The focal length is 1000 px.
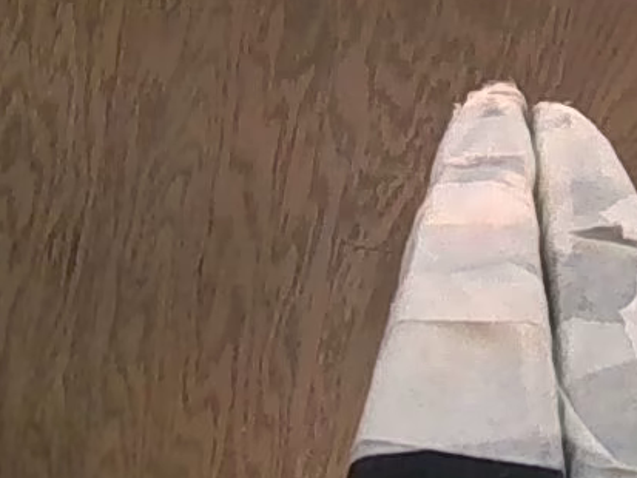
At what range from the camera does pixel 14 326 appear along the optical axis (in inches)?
27.34

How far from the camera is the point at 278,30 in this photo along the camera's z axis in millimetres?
727

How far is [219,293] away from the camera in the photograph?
2.276ft

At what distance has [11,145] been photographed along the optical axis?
2.356 feet

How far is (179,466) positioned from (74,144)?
0.234m

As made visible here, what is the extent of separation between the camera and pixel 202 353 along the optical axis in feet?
2.251

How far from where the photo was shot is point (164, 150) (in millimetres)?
713

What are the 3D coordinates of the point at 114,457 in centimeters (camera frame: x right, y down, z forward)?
(-13.0, 14.1, 67.5)

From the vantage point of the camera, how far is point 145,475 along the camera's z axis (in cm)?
67.2

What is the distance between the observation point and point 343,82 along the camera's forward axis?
718 mm

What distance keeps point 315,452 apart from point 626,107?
0.331 metres

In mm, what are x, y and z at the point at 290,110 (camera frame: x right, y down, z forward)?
(-18, -93, 716)

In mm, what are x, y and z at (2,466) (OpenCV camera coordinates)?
(-201, 146, 677)

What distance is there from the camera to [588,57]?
716mm
